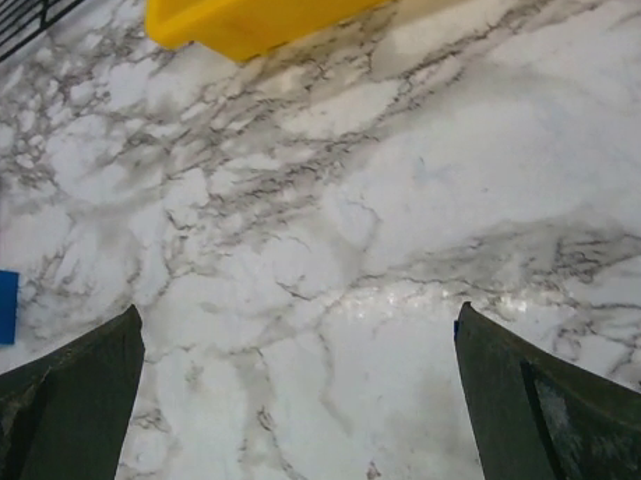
How far is the point at x=546, y=422 from me, looking through this camera? (in cm) Digits only.
=> 9.1
The point at x=450, y=17 vs the point at x=486, y=309: is the first one nearer the camera? True or false?
=> False.
How far away does the point at x=102, y=173 sit from the point where this was shot? (in cm) Digits only.
=> 43.0
Answer this for the image: the point at x=362, y=215 closer to the camera than the point at x=563, y=45? True or false?
=> False.
Distance of the point at x=362, y=215 relative to the point at x=450, y=17? (in cm) Digits only.
=> 10.7
How distant is the point at x=102, y=173 from the point at x=522, y=410? (in cm) Digits only.
=> 39.9
What's the depth of the point at x=522, y=410 in this frame? (in cm) Digits only.
=> 10.2
